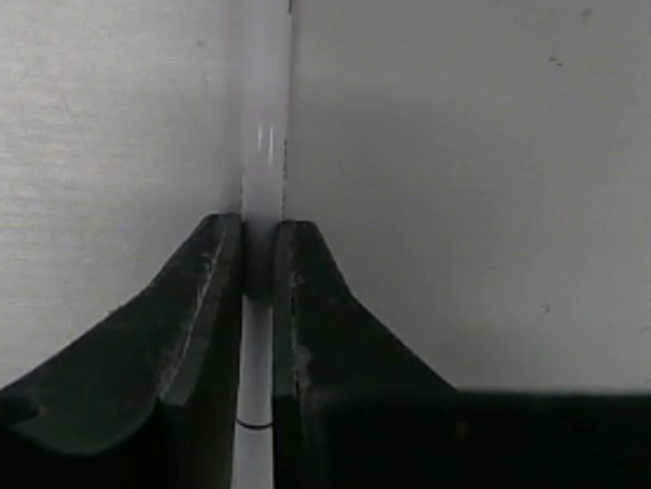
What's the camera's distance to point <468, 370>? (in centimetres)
16.3 cm
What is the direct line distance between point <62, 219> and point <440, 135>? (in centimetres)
6.2 cm
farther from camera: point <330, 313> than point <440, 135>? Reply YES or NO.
NO
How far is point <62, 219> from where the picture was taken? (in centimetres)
14.8 cm
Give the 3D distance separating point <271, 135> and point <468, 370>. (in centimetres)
5.4 cm
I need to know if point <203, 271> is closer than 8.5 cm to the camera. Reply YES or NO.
NO
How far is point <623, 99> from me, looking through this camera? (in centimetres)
14.6 cm
